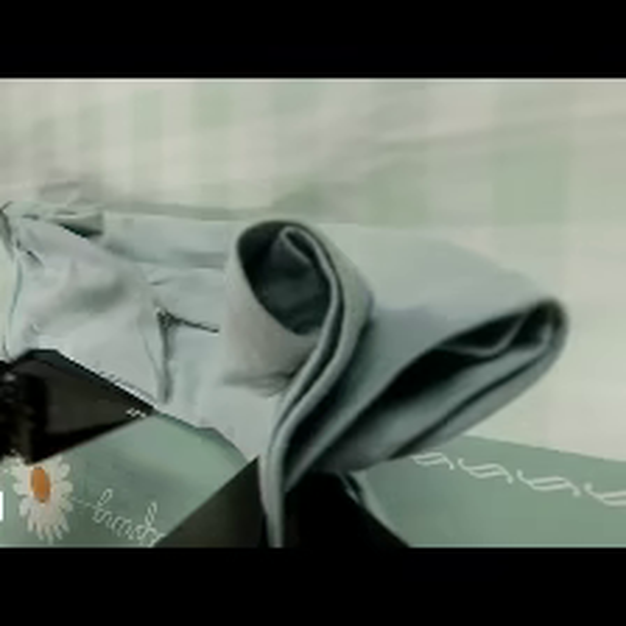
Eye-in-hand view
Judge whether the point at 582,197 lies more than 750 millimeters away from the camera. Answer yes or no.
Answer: No
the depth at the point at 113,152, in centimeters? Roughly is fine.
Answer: Around 54 centimeters.
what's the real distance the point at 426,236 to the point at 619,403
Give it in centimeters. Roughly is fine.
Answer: 13 centimeters or so.
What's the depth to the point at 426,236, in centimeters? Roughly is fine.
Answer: 37 centimeters.
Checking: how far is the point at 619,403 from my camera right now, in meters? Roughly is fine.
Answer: The depth is 0.31 meters.
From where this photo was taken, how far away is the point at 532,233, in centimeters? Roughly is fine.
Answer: Roughly 33 centimeters from the viewpoint.
